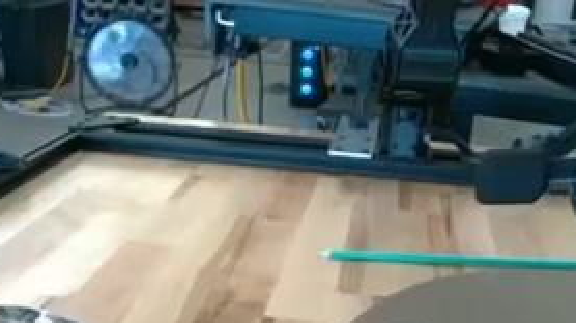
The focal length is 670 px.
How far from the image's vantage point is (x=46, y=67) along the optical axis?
3597mm

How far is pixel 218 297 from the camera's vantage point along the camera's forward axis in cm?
39.8

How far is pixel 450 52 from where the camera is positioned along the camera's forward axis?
26.88 inches

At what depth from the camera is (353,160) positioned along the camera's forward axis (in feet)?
2.214

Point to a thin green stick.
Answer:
[471, 255]

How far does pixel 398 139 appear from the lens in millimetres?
721

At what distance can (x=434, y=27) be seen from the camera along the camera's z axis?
0.672 meters

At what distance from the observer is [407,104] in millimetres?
713
